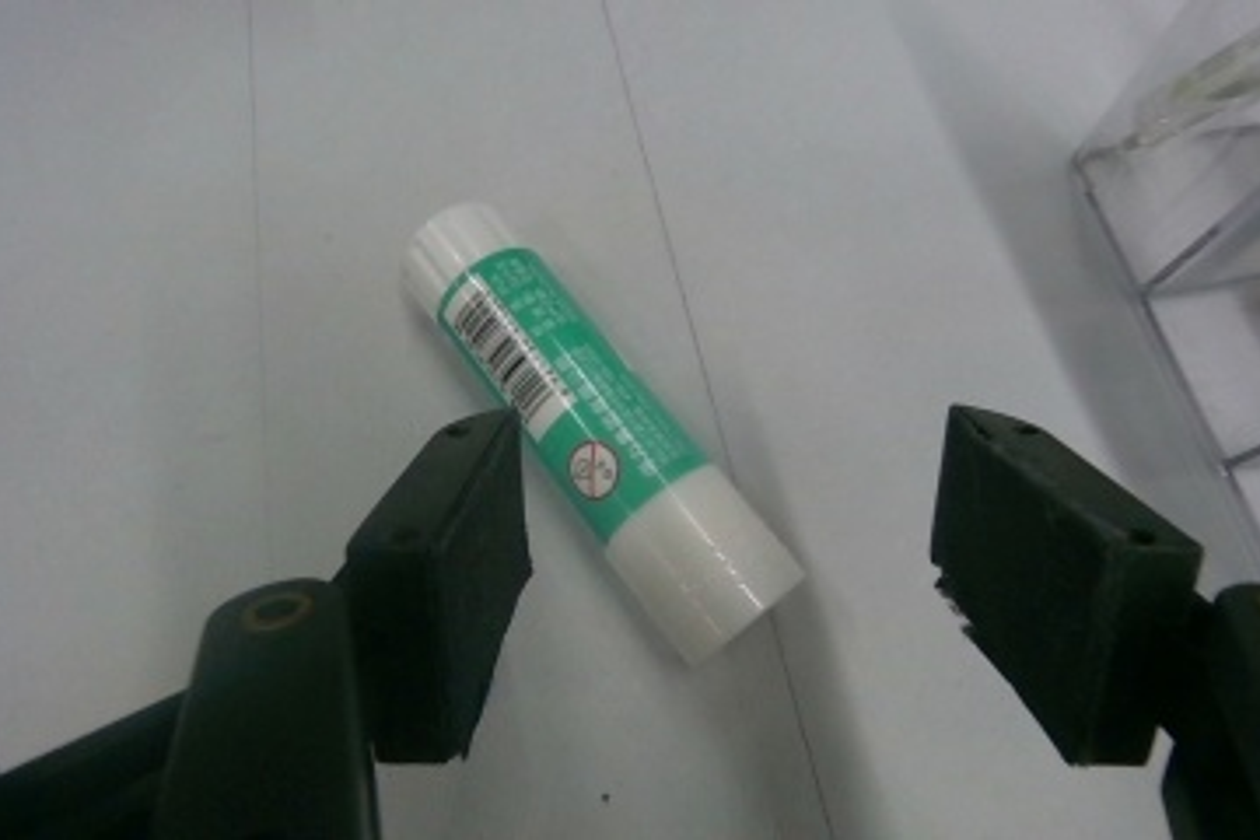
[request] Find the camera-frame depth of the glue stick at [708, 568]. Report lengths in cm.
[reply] 12.4 centimetres from the camera.
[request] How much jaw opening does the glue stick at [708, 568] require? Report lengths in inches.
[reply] The glue stick at [708, 568]: about 0.9 inches.
